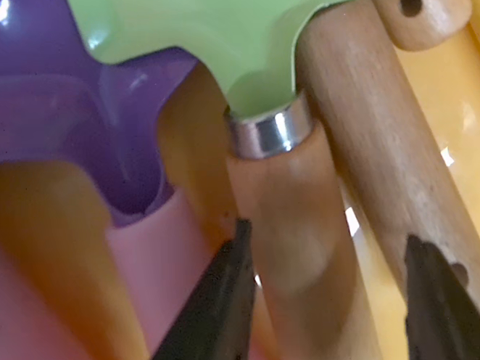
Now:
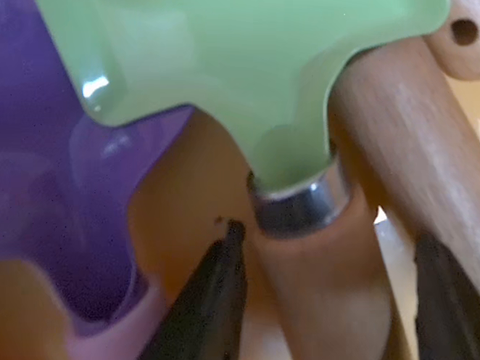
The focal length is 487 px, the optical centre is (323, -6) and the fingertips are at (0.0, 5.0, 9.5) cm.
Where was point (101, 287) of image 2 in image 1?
[134, 190]
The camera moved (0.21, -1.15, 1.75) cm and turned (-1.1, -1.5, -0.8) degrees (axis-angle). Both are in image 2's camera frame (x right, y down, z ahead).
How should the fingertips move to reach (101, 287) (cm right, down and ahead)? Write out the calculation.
In image 1: (134, 190)
Lens distortion: small
Corrected for the turn = (134, 190) rotated by (1.1, 1.5, 0.8) degrees = (147, 175)
Shift in y = 175 - 287 = -112 px
Pixels from centre = 175 - (-6) = 181 px
Depth = (focal length * move down - pixels from centre * move ahead) / shift = (487 * (-1.15) - 181 * 1.75) / (-112) = (-560.05 - 316.75) / (-112) = -876.8 / (-112) = 7.8 cm
Right of the camera: about -3.6 cm
Down from the camera: about 4.4 cm
From the fingertips = (right, down, depth) - fingertips = (-3.6, 4.4, 7.8) - (0.0, 5.0, 9.5) = (-3.6, -0.6, -1.7) cm
Between the fingers? maybe
